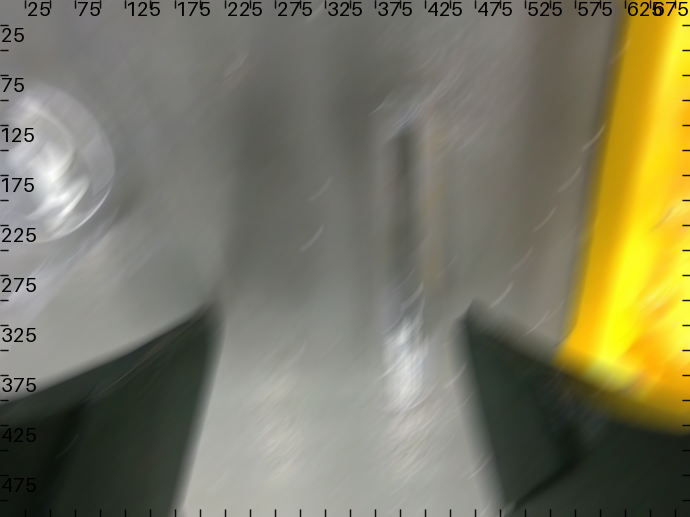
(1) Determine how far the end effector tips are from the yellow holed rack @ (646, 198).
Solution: About 10.0 cm.
